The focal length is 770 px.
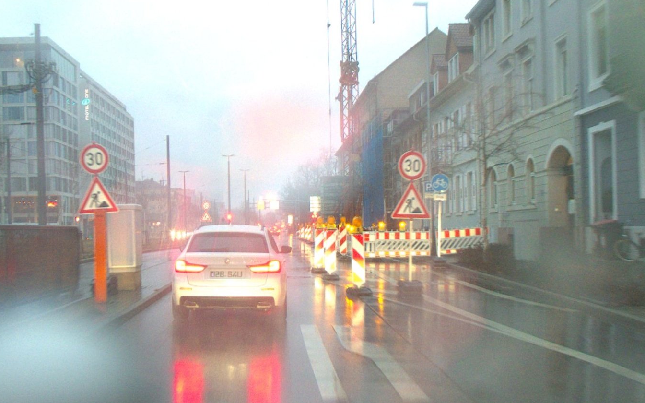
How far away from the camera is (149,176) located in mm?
15722

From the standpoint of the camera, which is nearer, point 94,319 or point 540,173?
point 94,319

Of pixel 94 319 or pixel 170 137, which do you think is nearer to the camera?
pixel 94 319

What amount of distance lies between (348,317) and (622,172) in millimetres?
11426

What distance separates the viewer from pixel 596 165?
2601cm

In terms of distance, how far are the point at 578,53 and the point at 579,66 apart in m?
0.47

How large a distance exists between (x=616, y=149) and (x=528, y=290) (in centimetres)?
848

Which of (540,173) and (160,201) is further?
(540,173)

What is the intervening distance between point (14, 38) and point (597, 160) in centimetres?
1871

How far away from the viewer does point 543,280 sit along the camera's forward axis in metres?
18.5

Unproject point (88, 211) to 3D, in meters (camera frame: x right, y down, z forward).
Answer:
(-4.76, 0.20, 15.51)

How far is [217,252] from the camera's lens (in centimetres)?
1107

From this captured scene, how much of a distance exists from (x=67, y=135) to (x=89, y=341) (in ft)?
23.3

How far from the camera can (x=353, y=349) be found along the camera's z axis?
1700 cm

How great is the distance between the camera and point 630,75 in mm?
23217

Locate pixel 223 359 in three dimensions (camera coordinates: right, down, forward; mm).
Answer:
(-1412, 2141, 10917)

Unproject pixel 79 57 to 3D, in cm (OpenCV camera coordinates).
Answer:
(-488, -275, 1539)

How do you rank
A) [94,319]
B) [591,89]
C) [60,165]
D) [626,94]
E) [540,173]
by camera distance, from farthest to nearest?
[540,173] > [591,89] > [626,94] > [60,165] > [94,319]

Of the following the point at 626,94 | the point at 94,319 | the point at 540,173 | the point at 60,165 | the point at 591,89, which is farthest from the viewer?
the point at 540,173

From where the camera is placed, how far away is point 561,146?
2890 centimetres

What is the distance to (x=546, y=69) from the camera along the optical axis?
30628 millimetres

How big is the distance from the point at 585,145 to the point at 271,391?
18828mm

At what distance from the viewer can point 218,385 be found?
10.8 m
